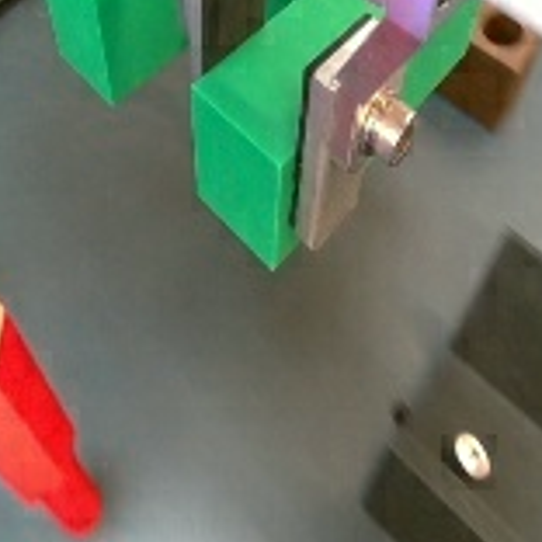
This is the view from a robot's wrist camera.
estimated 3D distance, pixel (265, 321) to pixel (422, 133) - 10.9cm.
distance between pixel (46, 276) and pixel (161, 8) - 10.4cm.
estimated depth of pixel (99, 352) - 21.8cm.
